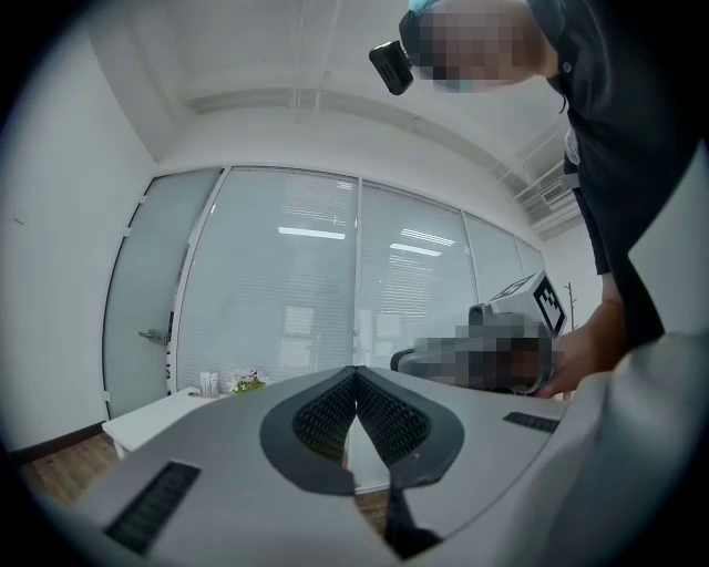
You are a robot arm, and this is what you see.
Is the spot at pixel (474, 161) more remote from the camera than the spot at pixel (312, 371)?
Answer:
yep
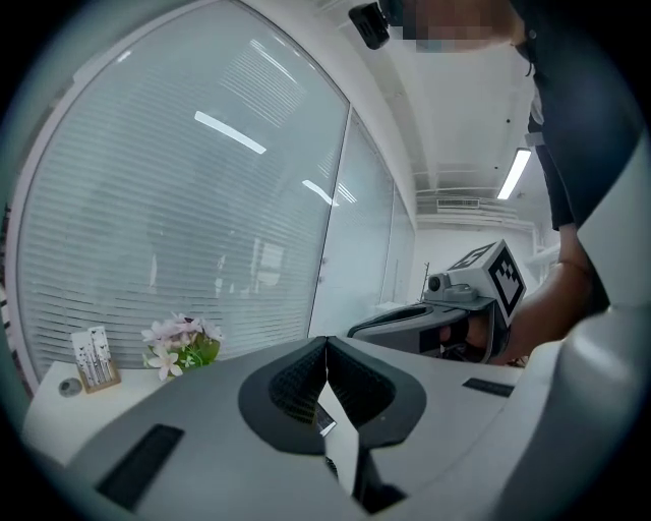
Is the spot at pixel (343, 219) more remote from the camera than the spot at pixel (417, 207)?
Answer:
nope
